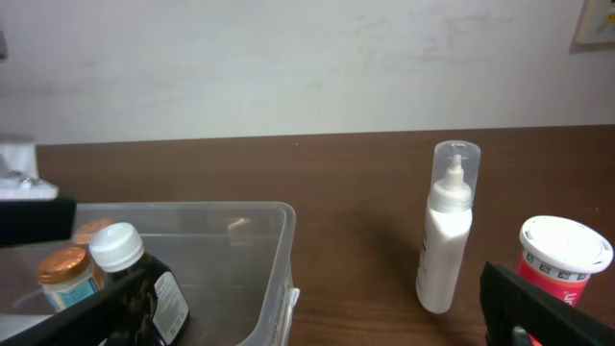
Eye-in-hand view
When the spray bottle @ 444,239 is the comparison point, does the black bottle @ 135,283 sit closer to the camera or farther from it?

closer

In this photo, with respect to the spray bottle @ 444,239, does the black bottle @ 135,283 appear left or right?

left

Which vertical direction in the image takes the gripper toward the black bottle @ 135,283, down or up?

up

